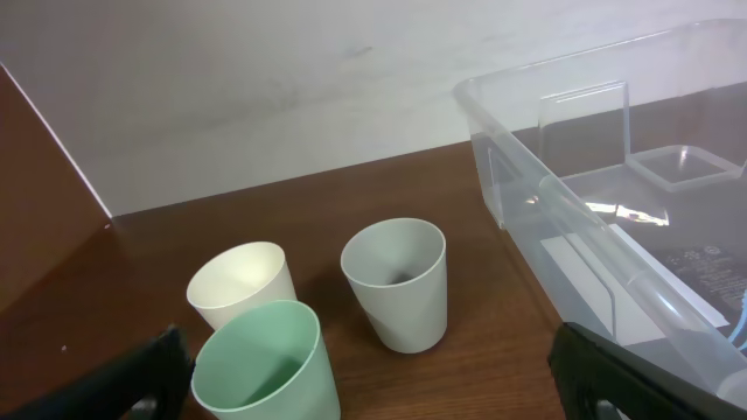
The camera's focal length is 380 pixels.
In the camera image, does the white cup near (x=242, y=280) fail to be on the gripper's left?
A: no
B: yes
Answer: A
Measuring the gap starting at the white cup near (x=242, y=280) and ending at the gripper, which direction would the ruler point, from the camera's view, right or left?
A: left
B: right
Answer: B
